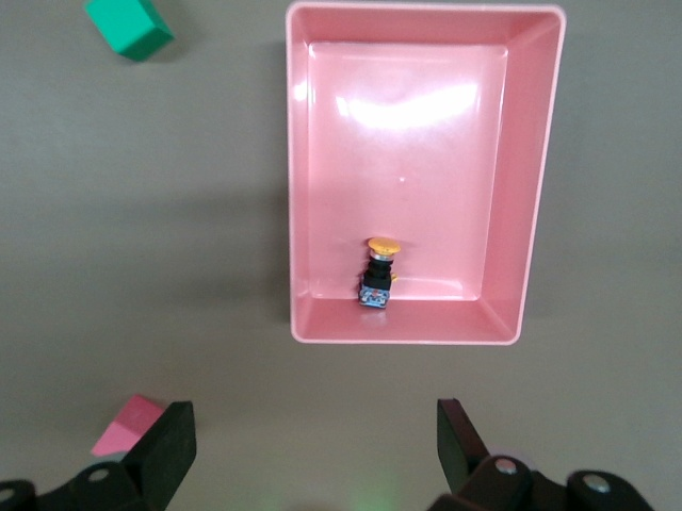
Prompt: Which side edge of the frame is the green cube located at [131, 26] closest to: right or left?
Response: Left

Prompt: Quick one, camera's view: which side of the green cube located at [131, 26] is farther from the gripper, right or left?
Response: Left

